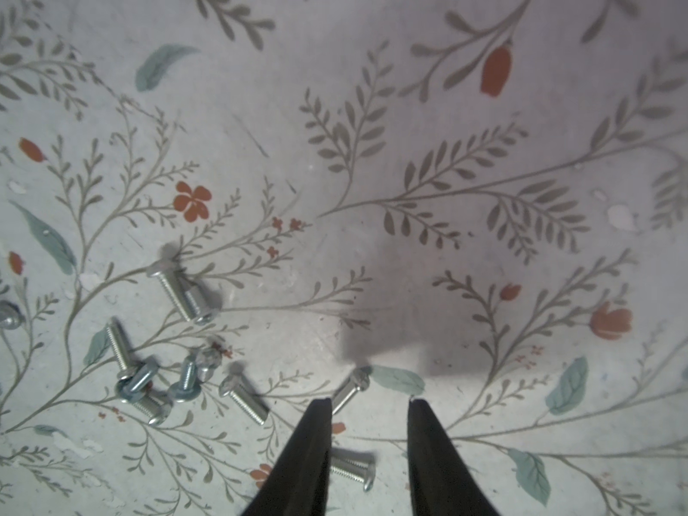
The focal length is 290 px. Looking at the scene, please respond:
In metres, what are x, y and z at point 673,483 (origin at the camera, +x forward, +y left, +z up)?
(0.098, -0.122, -0.078)

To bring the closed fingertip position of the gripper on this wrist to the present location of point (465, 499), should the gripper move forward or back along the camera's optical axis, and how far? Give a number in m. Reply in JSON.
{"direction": "back", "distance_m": 0.039}

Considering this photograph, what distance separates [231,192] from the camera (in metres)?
0.102

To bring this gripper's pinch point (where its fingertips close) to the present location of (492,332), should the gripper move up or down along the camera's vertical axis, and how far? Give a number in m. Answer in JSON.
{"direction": "up", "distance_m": 0.025}

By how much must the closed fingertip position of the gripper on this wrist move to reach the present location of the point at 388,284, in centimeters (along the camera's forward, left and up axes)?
(0.3, -0.7, 4.1)

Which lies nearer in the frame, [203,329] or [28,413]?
[203,329]

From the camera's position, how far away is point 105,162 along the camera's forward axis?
0.109 meters

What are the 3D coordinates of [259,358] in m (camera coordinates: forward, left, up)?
(0.122, 0.034, -0.038)

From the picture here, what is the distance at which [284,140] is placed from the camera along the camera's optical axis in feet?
0.302

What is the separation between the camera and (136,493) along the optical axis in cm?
17.0

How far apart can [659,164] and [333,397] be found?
128 mm

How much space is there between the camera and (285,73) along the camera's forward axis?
0.086 m

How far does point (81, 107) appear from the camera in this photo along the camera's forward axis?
10.4 centimetres

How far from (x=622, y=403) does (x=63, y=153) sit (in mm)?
215

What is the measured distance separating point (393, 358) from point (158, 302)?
96 millimetres

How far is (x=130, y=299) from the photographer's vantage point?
0.414 feet

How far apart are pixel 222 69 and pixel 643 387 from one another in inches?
6.56

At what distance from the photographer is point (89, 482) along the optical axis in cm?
17.5

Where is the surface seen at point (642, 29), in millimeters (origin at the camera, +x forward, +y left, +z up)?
(63, -73, 52)

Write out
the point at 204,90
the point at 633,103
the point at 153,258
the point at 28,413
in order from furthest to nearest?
1. the point at 28,413
2. the point at 153,258
3. the point at 204,90
4. the point at 633,103

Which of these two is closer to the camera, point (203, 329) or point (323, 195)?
point (323, 195)

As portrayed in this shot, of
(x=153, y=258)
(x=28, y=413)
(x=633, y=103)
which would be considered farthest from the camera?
(x=28, y=413)

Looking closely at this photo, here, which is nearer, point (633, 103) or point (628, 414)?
point (633, 103)

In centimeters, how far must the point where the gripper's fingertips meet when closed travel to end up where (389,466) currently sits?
4.7

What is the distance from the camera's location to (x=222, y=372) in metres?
0.128
